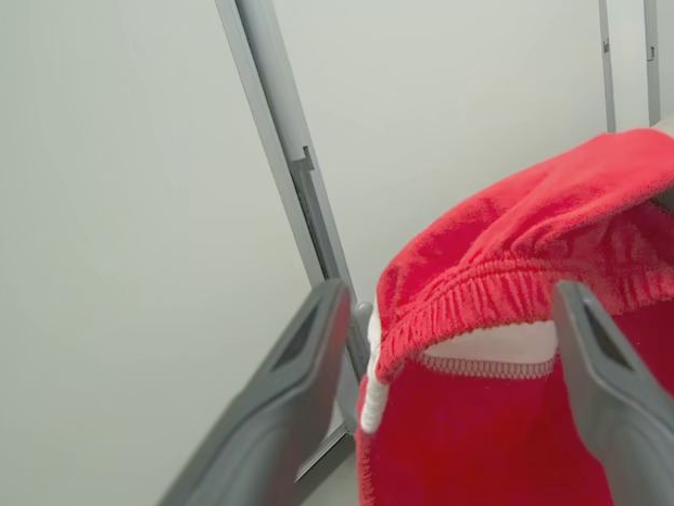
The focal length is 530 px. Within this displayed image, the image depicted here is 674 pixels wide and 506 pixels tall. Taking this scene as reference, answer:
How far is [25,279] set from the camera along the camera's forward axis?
22.79 inches

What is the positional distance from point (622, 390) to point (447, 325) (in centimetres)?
7.0

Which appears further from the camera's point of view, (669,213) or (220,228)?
(220,228)

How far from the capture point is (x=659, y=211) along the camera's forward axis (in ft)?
0.480

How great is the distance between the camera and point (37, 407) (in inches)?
23.41

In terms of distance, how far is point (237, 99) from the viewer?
702 mm

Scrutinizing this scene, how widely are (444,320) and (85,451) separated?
1.965 feet

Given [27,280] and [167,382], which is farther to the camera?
[167,382]

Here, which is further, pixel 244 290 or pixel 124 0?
pixel 244 290

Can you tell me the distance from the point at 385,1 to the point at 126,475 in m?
0.736

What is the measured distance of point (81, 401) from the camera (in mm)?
621

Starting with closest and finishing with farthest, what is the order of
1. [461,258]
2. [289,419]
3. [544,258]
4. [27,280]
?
1. [289,419]
2. [544,258]
3. [461,258]
4. [27,280]

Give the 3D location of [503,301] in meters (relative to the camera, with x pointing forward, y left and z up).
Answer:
(0.131, -0.042, -0.012)

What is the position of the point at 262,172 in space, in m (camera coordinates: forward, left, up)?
(0.736, 0.092, 0.106)

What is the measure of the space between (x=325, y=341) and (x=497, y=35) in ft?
3.587

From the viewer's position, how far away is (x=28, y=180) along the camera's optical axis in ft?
1.883

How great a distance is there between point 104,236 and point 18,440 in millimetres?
213

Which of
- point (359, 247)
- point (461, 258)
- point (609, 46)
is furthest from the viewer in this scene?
point (609, 46)

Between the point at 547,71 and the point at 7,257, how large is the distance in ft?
3.559

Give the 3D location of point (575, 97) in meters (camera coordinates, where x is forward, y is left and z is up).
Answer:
(1.284, -0.612, 0.409)

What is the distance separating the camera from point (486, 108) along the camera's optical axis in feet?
3.402

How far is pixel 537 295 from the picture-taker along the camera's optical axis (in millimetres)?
129

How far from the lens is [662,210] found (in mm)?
145
